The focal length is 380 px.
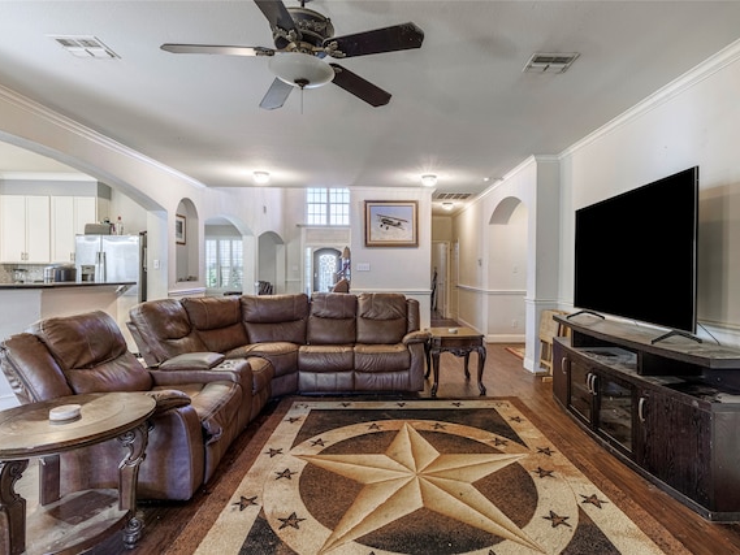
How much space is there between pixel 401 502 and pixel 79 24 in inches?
126

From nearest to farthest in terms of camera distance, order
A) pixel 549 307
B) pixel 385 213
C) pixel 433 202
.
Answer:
pixel 549 307, pixel 385 213, pixel 433 202

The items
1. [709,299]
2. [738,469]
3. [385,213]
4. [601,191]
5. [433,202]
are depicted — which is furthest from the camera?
[433,202]

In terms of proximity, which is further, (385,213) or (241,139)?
(385,213)

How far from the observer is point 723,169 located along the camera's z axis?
230 centimetres

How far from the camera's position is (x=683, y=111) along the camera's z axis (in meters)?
2.63

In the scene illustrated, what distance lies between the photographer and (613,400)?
2583 mm

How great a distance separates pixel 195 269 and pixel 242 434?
4.26m

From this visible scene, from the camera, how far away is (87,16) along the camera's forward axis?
2120 millimetres

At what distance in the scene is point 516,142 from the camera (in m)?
3.98

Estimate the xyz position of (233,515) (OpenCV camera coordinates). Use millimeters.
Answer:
(-703, 1236, 1996)

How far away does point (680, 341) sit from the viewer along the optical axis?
232 cm

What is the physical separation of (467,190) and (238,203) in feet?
14.7

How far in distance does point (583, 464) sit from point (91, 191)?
25.0 feet

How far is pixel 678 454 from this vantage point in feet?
6.58

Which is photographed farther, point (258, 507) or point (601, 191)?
point (601, 191)

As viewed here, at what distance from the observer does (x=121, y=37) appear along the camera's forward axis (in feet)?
7.54

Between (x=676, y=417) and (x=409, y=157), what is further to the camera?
(x=409, y=157)

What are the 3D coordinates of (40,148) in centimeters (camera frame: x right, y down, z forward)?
(-293, -115, 352)

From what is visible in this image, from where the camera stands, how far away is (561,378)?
3.38m

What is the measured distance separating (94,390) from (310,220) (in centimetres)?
1007

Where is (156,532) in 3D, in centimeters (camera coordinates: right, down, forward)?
(-105, 126, 191)

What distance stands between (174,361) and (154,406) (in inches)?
43.1
